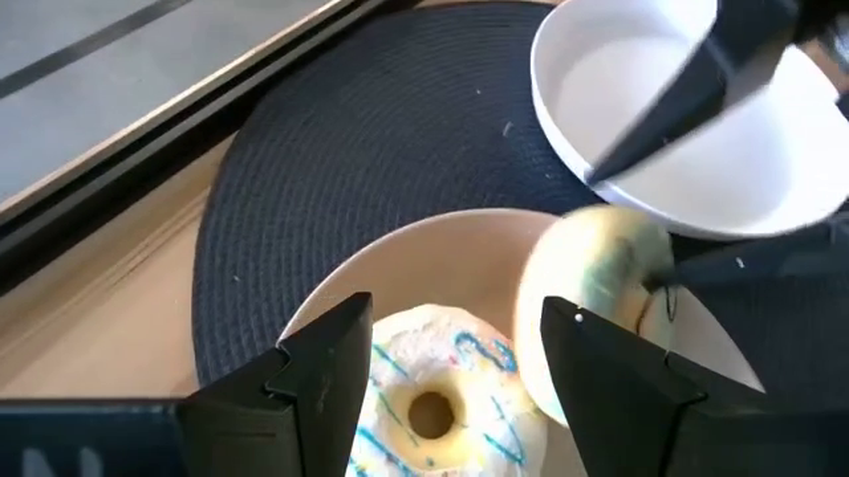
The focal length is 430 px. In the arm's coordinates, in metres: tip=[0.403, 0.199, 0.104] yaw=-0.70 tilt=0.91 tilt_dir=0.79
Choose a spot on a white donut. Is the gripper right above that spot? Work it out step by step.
White donut: pixel (453, 422)
Spot straight below the gripper: (442, 373)
Gap right in the image ≈ 0.004 m
Gap up in the image ≈ -0.017 m
Image right, in the arm's axes = (cos(yaw), sin(yaw)) = (cos(-0.70), sin(-0.70)) = (0.765, -0.644)
Image up, in the arm's axes = (-sin(yaw), cos(yaw)) = (0.644, 0.765)
Move = gap right × image right + gap up × image up = 0.004 × (0.765, -0.644) + (-0.017) × (0.644, 0.765) = (-0.008, -0.016) m
New position = tip + move = (0.403, 0.199) + (-0.008, -0.016) = (0.395, 0.183) m
Distance to move = √((-0.008)² + (-0.016)²) = 0.018 m
Lined up (within 0.02 m)? 0.018 < 0.02, so yes
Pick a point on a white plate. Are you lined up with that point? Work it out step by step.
White plate: pixel (750, 179)
Spot straight below the gripper: (442, 373)
Gap right in the image ≈ 0.186 m
Gap up in the image ≈ 0.122 m
Image right, in the arm's axes = (cos(yaw), sin(yaw)) = (cos(-0.70), sin(-0.70)) = (0.765, -0.644)
Image up, in the arm's axes = (-sin(yaw), cos(yaw)) = (0.644, 0.765)
Move = gap right × image right + gap up × image up = 0.186 × (0.765, -0.644) + 0.122 × (0.644, 0.765) = (0.221, -0.026) m
New position = tip + move = (0.403, 0.199) + (0.221, -0.026) = (0.624, 0.173) m
Distance to move = √(0.221² + (-0.026)²) = 0.223 m
Lined up (within 0.02 m)? 0.223 ≥ 0.02, so no
